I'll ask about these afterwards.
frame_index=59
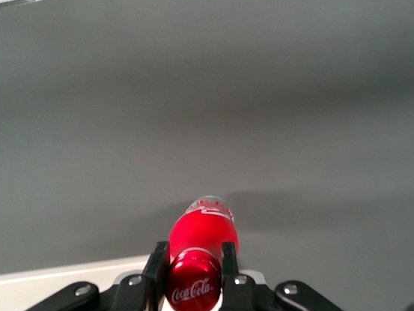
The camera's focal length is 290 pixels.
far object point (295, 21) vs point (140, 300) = point (295, 21)
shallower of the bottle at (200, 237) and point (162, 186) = bottle at (200, 237)
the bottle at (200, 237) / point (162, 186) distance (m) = 0.211
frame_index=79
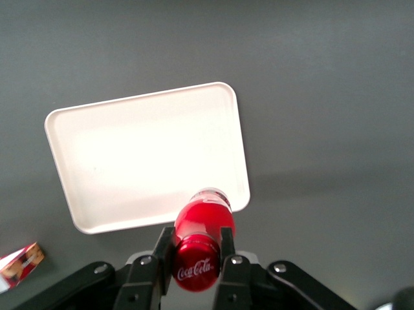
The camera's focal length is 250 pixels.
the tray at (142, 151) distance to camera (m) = 0.509
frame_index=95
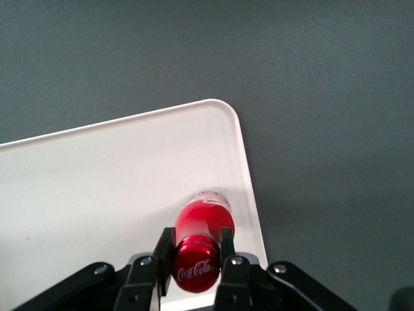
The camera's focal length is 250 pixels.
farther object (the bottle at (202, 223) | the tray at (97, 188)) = tray
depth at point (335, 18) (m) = 0.309
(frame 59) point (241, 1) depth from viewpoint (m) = 0.361
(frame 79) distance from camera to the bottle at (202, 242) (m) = 0.138
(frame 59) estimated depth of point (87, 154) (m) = 0.377
